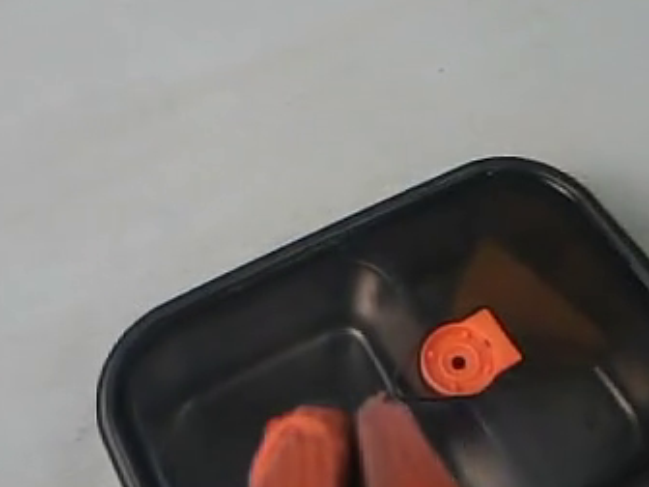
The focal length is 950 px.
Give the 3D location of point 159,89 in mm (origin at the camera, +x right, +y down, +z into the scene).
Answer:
(-90, -84, 520)

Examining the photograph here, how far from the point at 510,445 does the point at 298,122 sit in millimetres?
207

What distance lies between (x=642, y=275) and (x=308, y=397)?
0.15 metres

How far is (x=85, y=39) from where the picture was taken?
0.54 meters

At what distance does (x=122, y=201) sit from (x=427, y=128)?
166 millimetres

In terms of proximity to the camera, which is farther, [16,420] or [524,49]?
[524,49]

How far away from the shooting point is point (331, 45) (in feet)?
1.77

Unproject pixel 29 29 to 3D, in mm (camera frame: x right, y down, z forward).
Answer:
(-166, -120, 539)

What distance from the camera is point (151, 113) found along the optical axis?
20.12 inches

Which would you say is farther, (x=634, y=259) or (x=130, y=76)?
(x=130, y=76)

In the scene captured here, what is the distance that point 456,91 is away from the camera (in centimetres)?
52.7

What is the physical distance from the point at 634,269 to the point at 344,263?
0.12m

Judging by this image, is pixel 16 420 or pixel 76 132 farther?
pixel 76 132

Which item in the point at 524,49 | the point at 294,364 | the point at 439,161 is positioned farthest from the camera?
the point at 524,49

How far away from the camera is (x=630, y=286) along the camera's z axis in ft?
1.31

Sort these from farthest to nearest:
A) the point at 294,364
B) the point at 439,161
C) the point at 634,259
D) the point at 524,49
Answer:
1. the point at 524,49
2. the point at 439,161
3. the point at 294,364
4. the point at 634,259

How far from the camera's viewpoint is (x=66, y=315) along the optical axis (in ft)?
1.47

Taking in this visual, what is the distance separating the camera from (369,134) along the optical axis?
509 mm

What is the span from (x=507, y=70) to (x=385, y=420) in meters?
0.45

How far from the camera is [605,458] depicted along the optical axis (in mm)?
407

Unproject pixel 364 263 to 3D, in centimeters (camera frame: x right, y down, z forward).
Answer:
(1.7, 0.9, 40.6)

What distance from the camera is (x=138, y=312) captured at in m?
0.45

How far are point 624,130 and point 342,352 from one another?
208 mm
